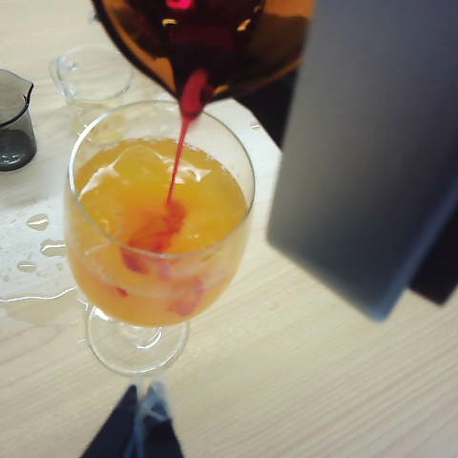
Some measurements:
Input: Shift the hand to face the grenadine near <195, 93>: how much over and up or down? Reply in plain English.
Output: Slide 0.012 meters to the right and 0.055 meters up.
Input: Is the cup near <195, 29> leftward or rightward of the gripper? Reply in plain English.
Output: Going by the photo, right.
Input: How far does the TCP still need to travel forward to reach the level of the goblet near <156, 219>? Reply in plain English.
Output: Approximately 0.082 meters.
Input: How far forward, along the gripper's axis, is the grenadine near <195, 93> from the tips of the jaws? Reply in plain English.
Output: 0.052 meters from the fingertips.
